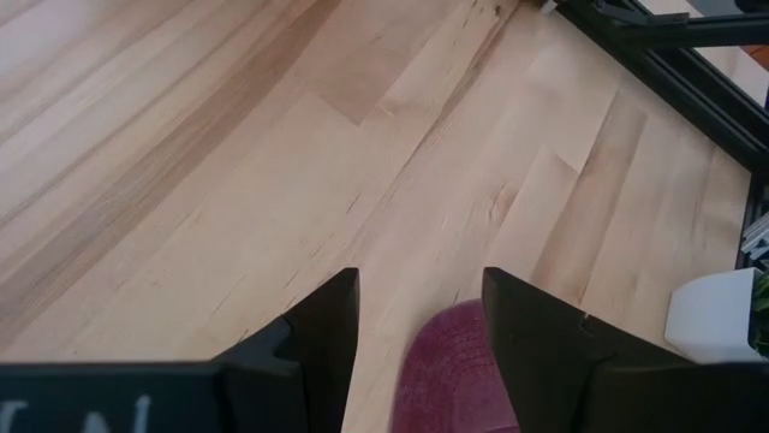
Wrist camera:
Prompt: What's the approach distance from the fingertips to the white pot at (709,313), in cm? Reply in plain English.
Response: The approach-axis offset between the TCP and the white pot at (709,313) is 16.7 cm.

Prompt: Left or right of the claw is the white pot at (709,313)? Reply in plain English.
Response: To line up with the white pot at (709,313), the gripper must shift right.

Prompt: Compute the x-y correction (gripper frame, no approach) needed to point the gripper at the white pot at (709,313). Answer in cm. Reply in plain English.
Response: To line the gripper up with the white pot at (709,313) in its own frame, it should move 24.6 cm right and 11.9 cm down.

